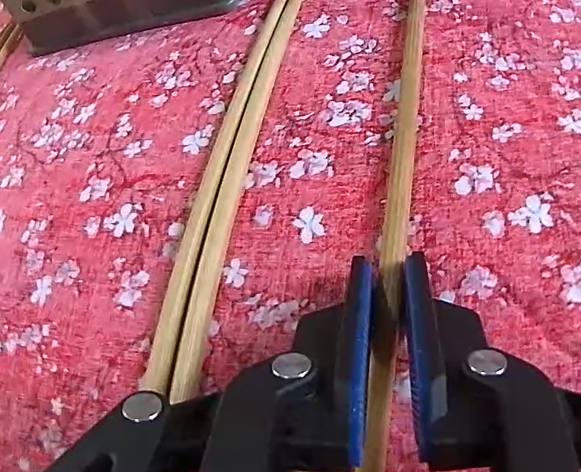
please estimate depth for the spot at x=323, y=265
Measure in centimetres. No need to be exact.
That's 14 centimetres.
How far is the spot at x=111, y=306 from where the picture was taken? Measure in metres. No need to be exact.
0.15 metres.
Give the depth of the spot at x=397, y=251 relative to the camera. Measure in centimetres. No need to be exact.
The depth is 13 centimetres.
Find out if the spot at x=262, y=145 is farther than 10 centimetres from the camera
yes
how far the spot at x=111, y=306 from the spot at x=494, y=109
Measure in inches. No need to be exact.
About 6 inches apart.
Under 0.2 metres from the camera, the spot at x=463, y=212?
yes
